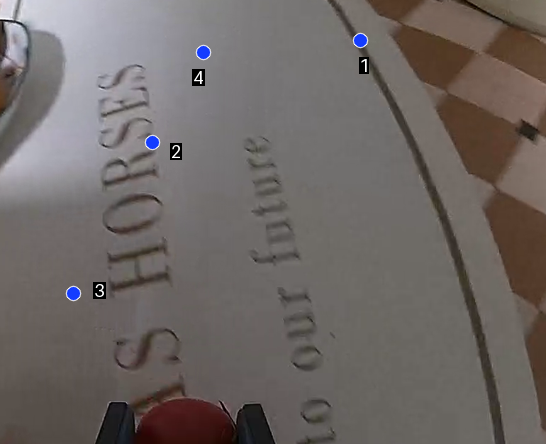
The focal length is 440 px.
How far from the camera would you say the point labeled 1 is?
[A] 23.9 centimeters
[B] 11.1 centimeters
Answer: [A] 23.9 centimeters
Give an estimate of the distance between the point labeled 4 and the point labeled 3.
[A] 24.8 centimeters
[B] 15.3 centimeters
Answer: [B] 15.3 centimeters
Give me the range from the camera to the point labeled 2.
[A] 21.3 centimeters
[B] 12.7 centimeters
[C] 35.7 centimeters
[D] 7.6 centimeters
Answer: [A] 21.3 centimeters
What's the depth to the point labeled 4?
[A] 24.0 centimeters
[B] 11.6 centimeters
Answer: [A] 24.0 centimeters
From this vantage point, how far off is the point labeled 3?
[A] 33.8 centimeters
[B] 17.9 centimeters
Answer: [B] 17.9 centimeters
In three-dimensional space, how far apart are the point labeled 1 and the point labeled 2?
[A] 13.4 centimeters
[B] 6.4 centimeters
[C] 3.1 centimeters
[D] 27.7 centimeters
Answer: [A] 13.4 centimeters
